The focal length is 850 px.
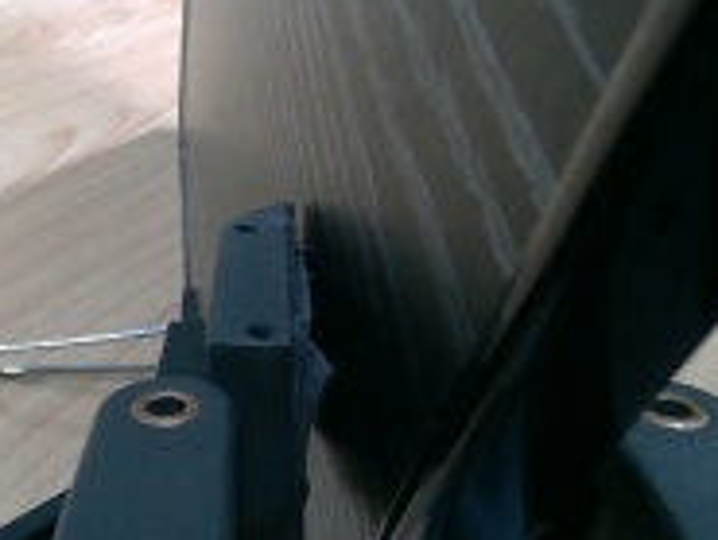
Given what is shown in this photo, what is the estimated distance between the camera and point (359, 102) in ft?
0.302

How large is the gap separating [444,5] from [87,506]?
4.8 centimetres

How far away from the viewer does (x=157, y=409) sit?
0.253 ft

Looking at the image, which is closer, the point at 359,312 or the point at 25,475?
the point at 359,312

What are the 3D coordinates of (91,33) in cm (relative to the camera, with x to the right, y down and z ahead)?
(-13.7, -12.1, 42.0)

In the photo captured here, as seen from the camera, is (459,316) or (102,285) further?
(102,285)

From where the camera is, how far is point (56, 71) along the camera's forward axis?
0.388m

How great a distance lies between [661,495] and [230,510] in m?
0.034

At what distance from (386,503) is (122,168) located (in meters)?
0.320

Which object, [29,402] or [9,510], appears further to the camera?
[29,402]

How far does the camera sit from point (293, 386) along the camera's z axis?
86 mm

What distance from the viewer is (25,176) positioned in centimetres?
33.8

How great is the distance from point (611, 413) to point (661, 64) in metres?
0.029

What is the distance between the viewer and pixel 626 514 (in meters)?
0.071

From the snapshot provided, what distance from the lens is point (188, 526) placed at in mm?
61

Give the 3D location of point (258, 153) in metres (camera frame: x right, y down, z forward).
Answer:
(-0.023, -0.026, 0.189)

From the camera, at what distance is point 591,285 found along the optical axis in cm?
5.3
